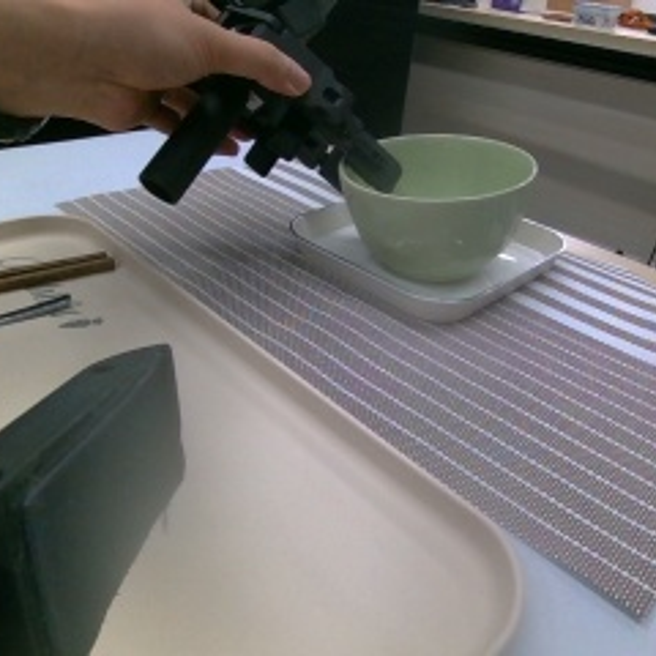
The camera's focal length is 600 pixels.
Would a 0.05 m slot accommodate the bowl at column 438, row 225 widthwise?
nope
